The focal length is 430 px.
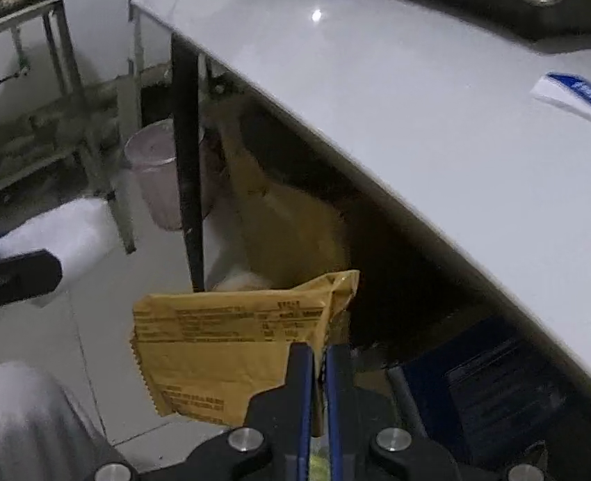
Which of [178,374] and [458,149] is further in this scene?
[458,149]

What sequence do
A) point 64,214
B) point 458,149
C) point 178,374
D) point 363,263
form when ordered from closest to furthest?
point 178,374 < point 64,214 < point 458,149 < point 363,263

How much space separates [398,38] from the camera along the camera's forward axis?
0.36 metres

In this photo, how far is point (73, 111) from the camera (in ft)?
4.51

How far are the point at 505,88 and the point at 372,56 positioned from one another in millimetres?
113

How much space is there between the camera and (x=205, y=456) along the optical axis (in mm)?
72

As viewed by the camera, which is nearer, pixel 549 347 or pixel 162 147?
pixel 549 347

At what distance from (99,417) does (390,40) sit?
91.5 cm

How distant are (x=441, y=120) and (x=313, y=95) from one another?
8.7 centimetres

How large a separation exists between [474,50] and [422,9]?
15.4cm

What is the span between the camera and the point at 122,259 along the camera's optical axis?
1187 millimetres

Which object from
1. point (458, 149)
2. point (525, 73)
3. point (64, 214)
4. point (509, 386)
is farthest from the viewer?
point (509, 386)

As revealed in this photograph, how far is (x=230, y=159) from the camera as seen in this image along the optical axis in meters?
0.83

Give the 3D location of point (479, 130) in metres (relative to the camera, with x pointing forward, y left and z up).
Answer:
(0.238, -0.112, 0.068)

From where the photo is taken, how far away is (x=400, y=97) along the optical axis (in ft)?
0.89

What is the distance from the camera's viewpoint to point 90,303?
1.07m

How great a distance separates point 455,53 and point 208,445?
1.220ft

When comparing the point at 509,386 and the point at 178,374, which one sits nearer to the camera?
the point at 178,374

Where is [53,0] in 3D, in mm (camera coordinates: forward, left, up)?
(688, 517, 503)

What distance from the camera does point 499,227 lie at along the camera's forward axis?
17.7cm

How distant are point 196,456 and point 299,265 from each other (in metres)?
0.71

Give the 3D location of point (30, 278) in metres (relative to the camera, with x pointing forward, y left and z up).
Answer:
(0.155, 0.112, -0.016)

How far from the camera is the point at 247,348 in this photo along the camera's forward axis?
14.6 cm
